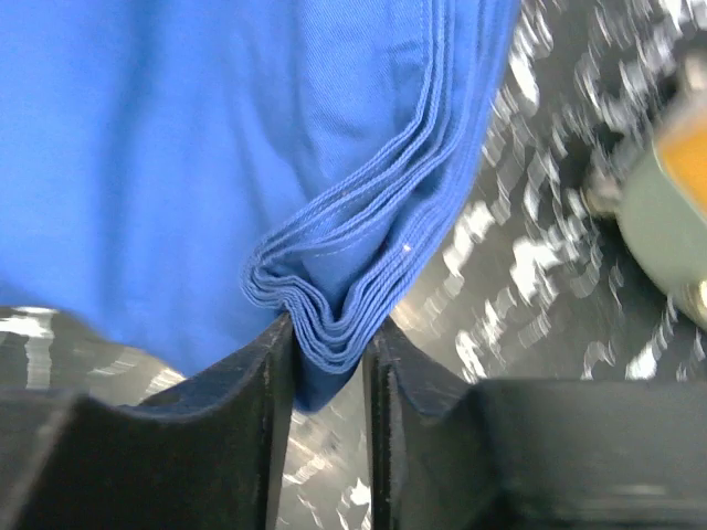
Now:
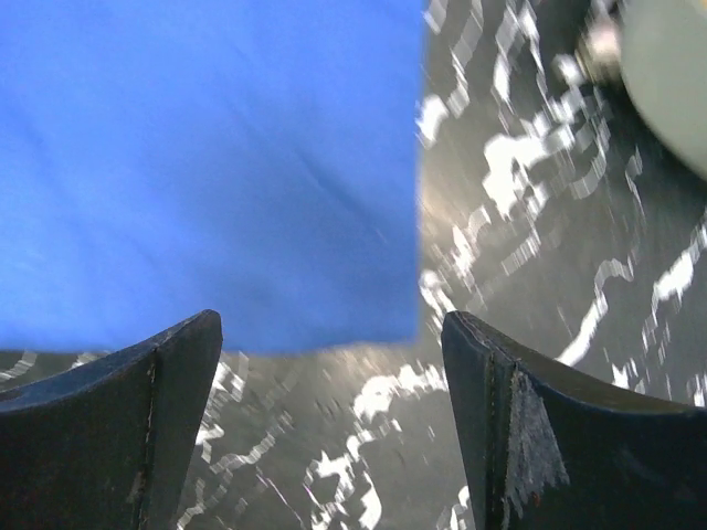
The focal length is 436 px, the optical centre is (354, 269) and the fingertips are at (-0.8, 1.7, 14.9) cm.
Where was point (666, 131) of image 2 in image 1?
[642, 259]
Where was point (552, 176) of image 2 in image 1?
[561, 278]
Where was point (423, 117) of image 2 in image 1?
[475, 218]
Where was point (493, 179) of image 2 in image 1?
[518, 271]
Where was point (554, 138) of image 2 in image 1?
[564, 251]
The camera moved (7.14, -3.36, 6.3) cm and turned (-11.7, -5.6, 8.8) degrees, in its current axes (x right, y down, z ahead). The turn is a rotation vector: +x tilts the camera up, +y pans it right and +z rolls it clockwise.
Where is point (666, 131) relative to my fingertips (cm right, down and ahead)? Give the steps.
In image 1: (642, 259)
Lens distortion: small
Without the rotation = (642, 259) rotated by (11.7, 5.6, -8.8) degrees = (708, 111)
Parallax in x = 708 - 666 = 42 px
Pixels from centre = 708 - 354 = 354 px
Depth = (focal length * move right - pixels from centre * move ahead) / parallax = (436 * 7.14 - 354 * 6.3) / 42 = (3113.04 - 2230.2) / 42 = 882.84 / 42 = 21.0 cm
Right of the camera: about 15.3 cm
Down from the camera: about -6.7 cm
Offset = (right, down, depth) - fingertips = (15.3, -6.7, 21.0) - (-0.8, 1.7, 14.9) = (16.1, -8.4, 6.1) cm
Between the fingers? no
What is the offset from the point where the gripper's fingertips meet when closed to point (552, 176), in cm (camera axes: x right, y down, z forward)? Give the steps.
In image 1: (561, 278)
Lens distortion: small
Without the rotation = (561, 278) rotated by (11.7, 5.6, -8.8) degrees = (614, 148)
Parallax in x = 614 - 552 = 62 px
Pixels from centre = 614 - 354 = 260 px
Depth = (focal length * move right - pixels from centre * move ahead) / parallax = (436 * 7.14 - 260 * 6.3) / 62 = (3113.04 - 1638) / 62 = 1475.04 / 62 = 23.8 cm
Right of the camera = (x - centre x) * depth / focal length = (552 - 354) * 23.8 / 436 = 10.8 cm
Down from the camera = (y - centre y) * depth / focal length = (176 - 269) * 23.8 / 436 = -5.1 cm
Offset = (right, down, depth) - fingertips = (10.8, -5.1, 23.8) - (-0.8, 1.7, 14.9) = (11.6, -6.8, 8.9) cm
Between the fingers? no
